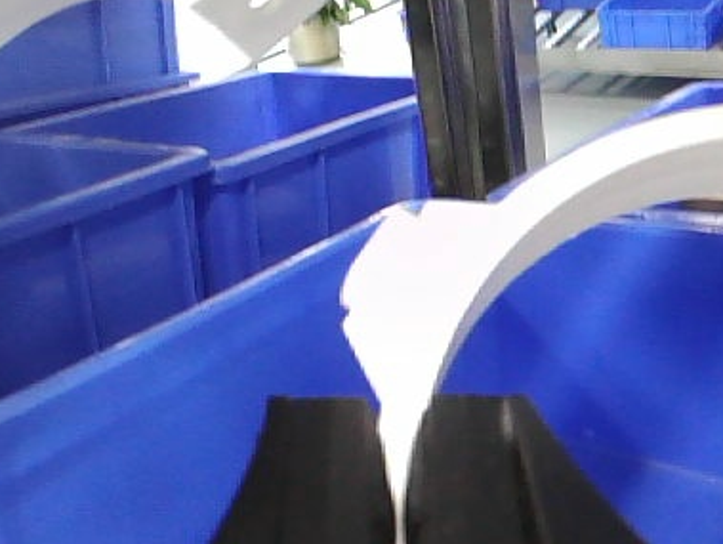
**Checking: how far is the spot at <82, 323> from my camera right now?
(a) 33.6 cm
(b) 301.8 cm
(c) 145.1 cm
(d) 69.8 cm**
d

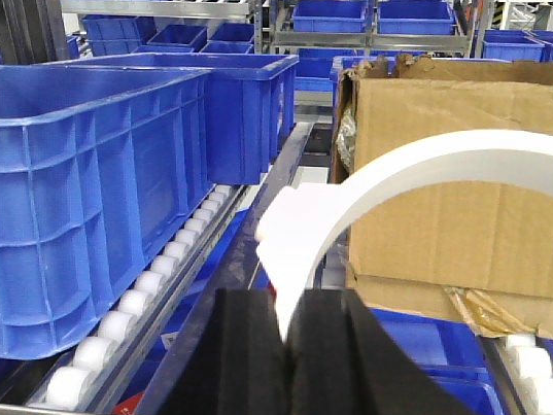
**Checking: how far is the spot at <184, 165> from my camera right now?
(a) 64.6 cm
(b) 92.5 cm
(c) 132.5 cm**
a

